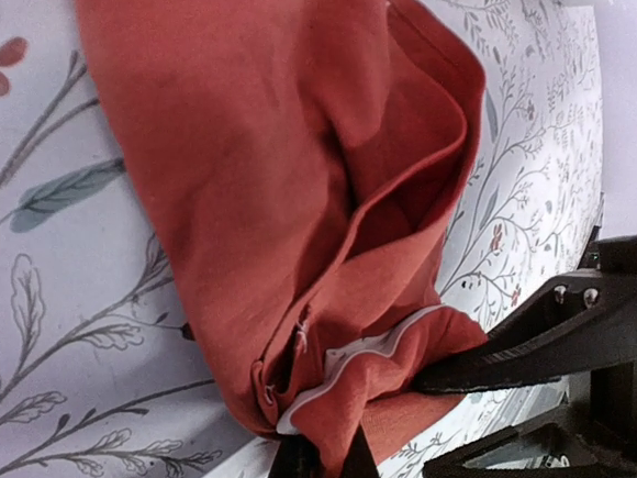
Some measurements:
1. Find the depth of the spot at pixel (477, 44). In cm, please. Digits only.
14
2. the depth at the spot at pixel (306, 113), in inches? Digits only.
3
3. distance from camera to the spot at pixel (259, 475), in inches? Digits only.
4
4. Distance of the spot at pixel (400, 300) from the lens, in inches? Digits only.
4
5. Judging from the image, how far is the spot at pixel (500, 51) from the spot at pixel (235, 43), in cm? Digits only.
16
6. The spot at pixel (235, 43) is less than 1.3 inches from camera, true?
No.
